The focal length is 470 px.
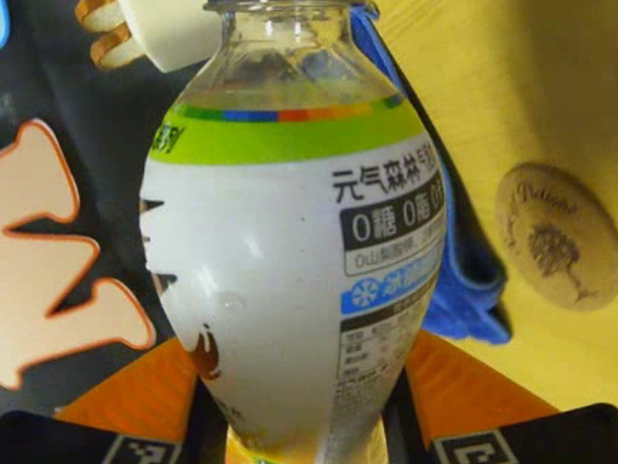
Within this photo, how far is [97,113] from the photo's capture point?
509 mm

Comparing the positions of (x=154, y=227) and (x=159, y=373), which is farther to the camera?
(x=159, y=373)

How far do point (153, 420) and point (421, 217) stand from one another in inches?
2.98

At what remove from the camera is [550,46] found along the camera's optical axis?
0.522 ft

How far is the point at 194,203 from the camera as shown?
7.5 centimetres

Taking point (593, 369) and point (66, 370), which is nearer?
point (593, 369)

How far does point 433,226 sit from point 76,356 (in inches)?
24.58

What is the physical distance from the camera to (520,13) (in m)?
0.163

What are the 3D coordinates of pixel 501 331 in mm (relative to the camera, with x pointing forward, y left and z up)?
(351, -156, -101)

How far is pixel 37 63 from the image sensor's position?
0.481 meters

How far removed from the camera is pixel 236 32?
0.081m

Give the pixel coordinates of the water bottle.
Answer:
(291,236)

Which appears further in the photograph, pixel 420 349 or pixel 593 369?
pixel 593 369

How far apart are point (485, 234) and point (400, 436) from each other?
24.2 centimetres

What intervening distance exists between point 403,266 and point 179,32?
264mm

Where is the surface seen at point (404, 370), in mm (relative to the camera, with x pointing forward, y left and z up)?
(115, -25, -43)

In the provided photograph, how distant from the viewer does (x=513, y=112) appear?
21.0 cm

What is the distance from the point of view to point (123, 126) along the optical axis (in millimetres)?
519
